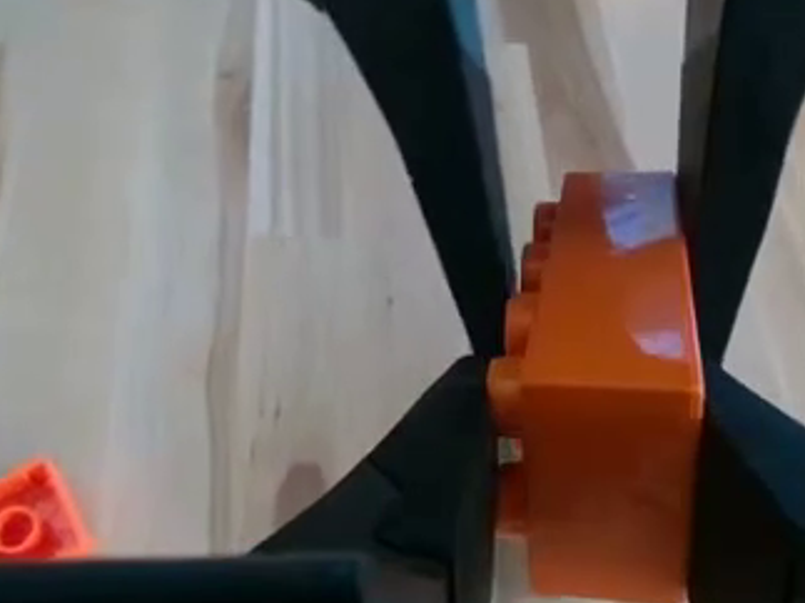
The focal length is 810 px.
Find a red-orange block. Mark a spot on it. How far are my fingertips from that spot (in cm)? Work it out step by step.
Where the fingertips would meet: pixel (575, 388), depth ≈ 10.9 cm
Red-orange block: pixel (594, 384), depth ≈ 8.4 cm
Ahead = object depth - fingertip depth = 8.4 - 10.9 = -2.5 cm
Right of the fingertips ≈ 0.0 cm
Down from the fingertips ≈ -0.5 cm
Total distance = √(ahead² + right² + down²) = √((-2.5)² + 0.0² + (-0.5)²) = 2.5 cm
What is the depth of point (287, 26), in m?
0.383
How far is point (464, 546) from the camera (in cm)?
7.2
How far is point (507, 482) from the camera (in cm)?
9.2
